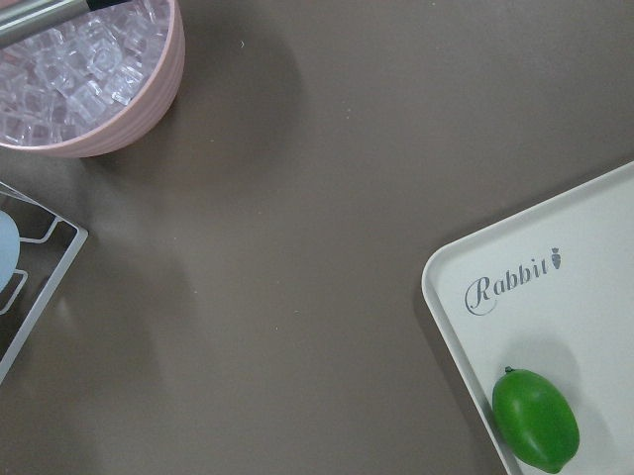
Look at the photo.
[request] The spot at (300, 74) vs the spot at (552, 347), which is nearer the lens?
[reply] spot at (552, 347)
[request] How far away does the spot at (245, 219) sit from the point where this was shot in centimeters? Round it. Just the number.
[reply] 41
[request] Not the pixel distance, the real one: how far is the spot at (344, 76) from the spot at (266, 113) in centimeters? Round it. Just the number.
[reply] 8
[request] Tell me how far into the scene the spot at (369, 21) sits, measured from the camera. Answer in centimeters. Round it. Just the number.
[reply] 43
[request] Looking at this photo, what's the depth of the spot at (344, 76) in centimeters? Round it. Just the number.
[reply] 42
